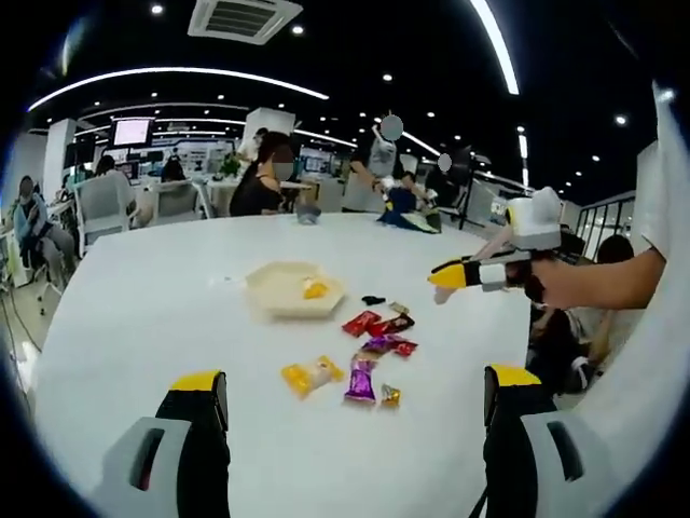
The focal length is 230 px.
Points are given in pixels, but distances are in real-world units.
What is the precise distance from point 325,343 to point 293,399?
120 millimetres

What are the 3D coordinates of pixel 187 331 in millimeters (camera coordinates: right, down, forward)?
(-267, 108, 290)

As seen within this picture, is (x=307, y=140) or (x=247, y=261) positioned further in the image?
(x=307, y=140)

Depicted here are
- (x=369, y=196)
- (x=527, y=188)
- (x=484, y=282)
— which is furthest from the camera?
(x=527, y=188)

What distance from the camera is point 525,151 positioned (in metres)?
3.28

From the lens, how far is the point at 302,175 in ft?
16.96

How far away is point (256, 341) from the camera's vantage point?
31.8cm

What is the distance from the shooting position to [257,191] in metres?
1.05

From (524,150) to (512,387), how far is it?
5353 millimetres

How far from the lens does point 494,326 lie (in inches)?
18.22

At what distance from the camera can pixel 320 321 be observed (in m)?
0.40

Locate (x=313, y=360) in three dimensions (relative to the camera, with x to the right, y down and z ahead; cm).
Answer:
(-5.3, 13.4, 29.7)

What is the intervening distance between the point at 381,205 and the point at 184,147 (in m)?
5.88

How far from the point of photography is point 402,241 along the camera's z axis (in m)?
1.03

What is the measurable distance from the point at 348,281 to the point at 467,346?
32.0 cm

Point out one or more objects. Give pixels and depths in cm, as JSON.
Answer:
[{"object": "cream hexagonal tray", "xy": [293, 289], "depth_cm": 47.2}, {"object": "yellow wrapped candy", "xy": [311, 375], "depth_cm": 26.4}, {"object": "purple wrapper", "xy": [360, 380], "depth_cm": 27.0}]

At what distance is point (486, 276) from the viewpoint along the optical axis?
23.2 cm

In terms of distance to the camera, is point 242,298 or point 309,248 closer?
point 242,298
